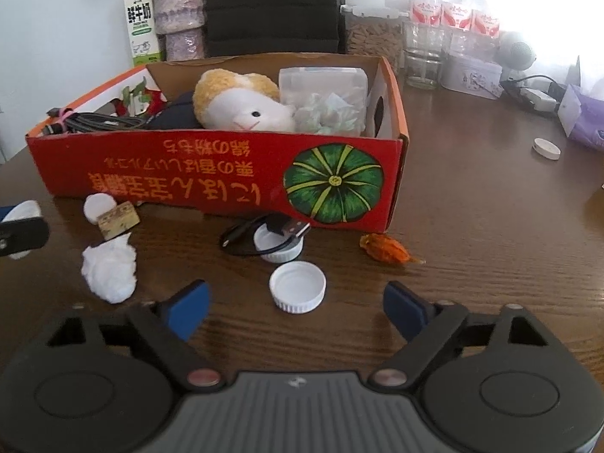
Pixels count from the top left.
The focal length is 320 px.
<question>Which vertical edge of the picture, left or right, is nearest to the smaller white lid near <542, 147>? Answer in JSON.</question>
<answer>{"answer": "right"}</answer>
<question>Which is nearer the right edge of the frame, the white cap near <296, 284> or the smaller white lid near <542, 147>? Answer in JSON.</question>
<answer>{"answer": "the smaller white lid"}</answer>
<question>Suppose a depth-based mist overlay is applied to the picture. Which of the white cap near <296, 284> or the smaller white lid near <542, 147> would be hidden less by the mist? Answer in JSON.</question>
<answer>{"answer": "the white cap"}</answer>
